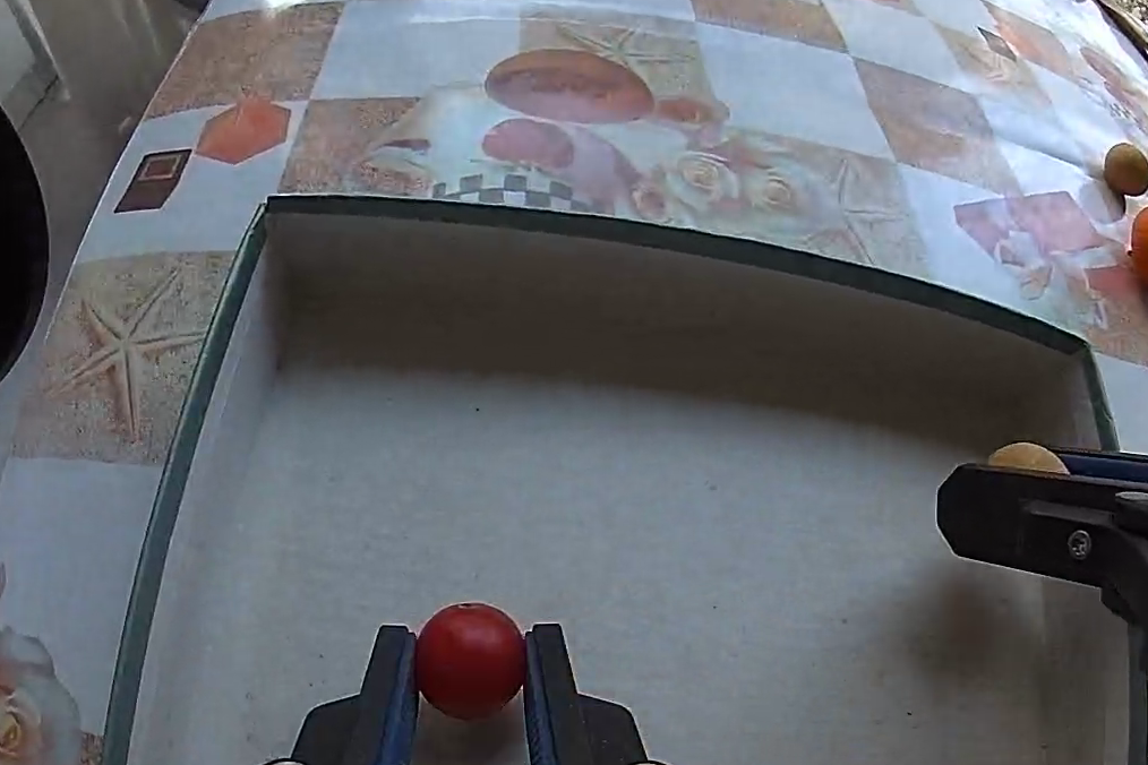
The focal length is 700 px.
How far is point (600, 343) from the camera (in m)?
0.161
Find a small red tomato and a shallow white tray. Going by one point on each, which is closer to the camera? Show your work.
Small red tomato: at (471, 651), depth: about 11.3 cm
Shallow white tray: at (673, 446), depth: about 15.1 cm
Comparison: 11.3 < 15.1
Closer: small red tomato
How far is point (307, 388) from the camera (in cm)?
15.8
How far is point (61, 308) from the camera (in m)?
0.172
